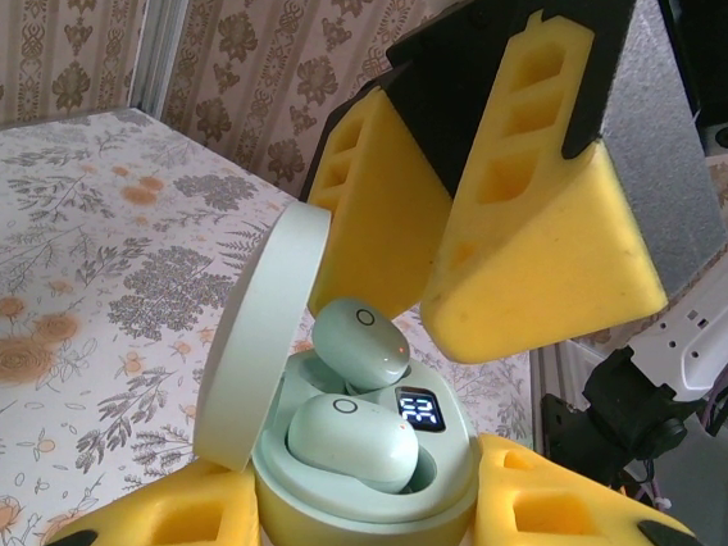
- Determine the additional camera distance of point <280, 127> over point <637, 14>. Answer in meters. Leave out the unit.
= 0.725
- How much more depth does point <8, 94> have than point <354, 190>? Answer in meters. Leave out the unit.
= 0.485
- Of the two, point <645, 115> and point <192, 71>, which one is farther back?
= point <192, 71>
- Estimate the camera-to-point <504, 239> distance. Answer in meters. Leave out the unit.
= 0.079
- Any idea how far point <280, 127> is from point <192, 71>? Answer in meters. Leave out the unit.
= 0.170
